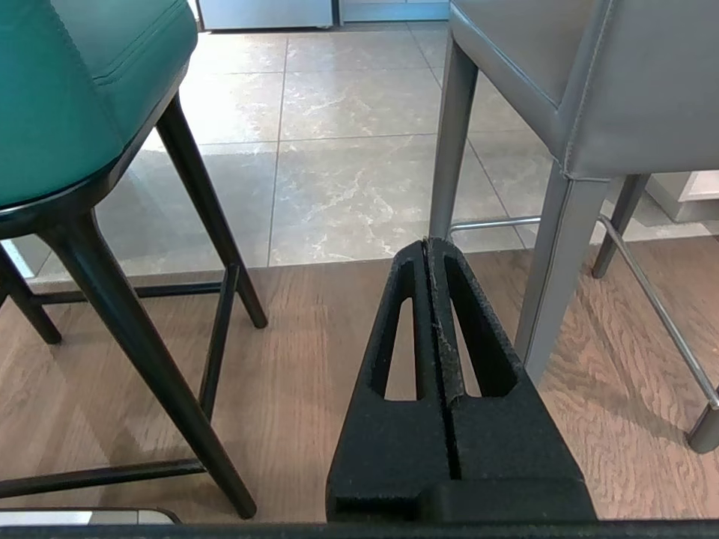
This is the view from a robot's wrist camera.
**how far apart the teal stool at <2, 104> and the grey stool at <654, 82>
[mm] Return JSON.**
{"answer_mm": 438}

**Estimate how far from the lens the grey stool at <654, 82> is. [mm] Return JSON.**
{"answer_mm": 342}

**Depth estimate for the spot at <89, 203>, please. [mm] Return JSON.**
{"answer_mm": 392}

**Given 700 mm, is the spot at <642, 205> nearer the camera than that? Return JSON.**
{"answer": false}

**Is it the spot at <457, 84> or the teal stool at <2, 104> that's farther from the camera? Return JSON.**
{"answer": "spot at <457, 84>"}

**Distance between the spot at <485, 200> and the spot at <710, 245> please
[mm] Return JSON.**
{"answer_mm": 556}

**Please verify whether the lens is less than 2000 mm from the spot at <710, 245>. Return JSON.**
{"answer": true}

